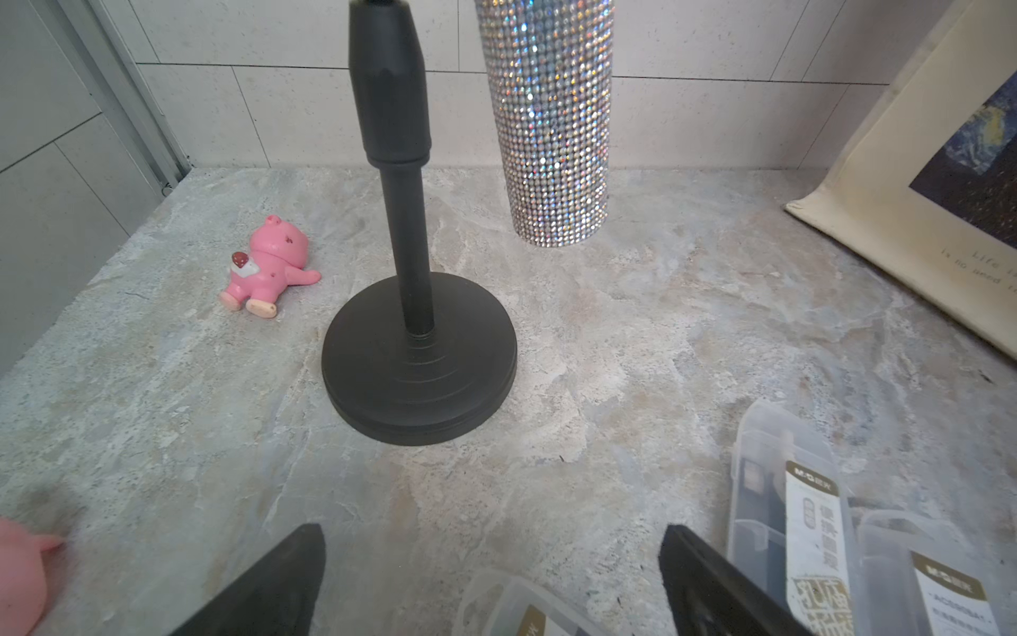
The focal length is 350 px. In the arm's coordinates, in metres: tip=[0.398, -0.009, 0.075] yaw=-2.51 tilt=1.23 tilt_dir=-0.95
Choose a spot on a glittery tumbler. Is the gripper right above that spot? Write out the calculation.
Glittery tumbler: pixel (545, 41)
Where the gripper would land: (487, 588)
Error right in the picture ~ 0.011 m
Error up in the picture ~ 0.093 m
Picture right, in the arm's axes = (cos(yaw), sin(yaw)) = (cos(-2.51), sin(-2.51)) = (-0.807, -0.590)
Picture up, in the arm's axes = (-sin(yaw), cos(yaw)) = (0.590, -0.807)
Move = error right * picture right + error up * picture up = 0.011 * (-0.807, -0.590) + 0.093 * (0.590, -0.807) = (0.046, -0.082) m
Goal = tip + move = (0.398, -0.009) + (0.046, -0.082) = (0.444, -0.091) m
Length of the move = sqrt(0.046**2 + (-0.082)**2) = 0.094 m
Lined up (within 0.02 m)? 0.094 >= 0.02, so no
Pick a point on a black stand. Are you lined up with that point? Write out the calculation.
Black stand: pixel (418, 367)
Where the gripper would land: (487, 588)
Error right in the picture ~ -0.039 m
Error up in the picture ~ 0.091 m
Picture right, in the arm's axes = (cos(yaw), sin(yaw)) = (cos(-2.51), sin(-2.51)) = (-0.807, -0.590)
Picture up, in the arm's axes = (-sin(yaw), cos(yaw)) = (0.590, -0.807)
Move = error right * picture right + error up * picture up = -0.039 * (-0.807, -0.590) + 0.091 * (0.590, -0.807) = (0.085, -0.050) m
Goal = tip + move = (0.398, -0.009) + (0.085, -0.050) = (0.483, -0.059) m
Length of the move = sqrt(0.085**2 + (-0.050)**2) = 0.099 m
Lined up (within 0.02 m)? 0.099 >= 0.02, so no
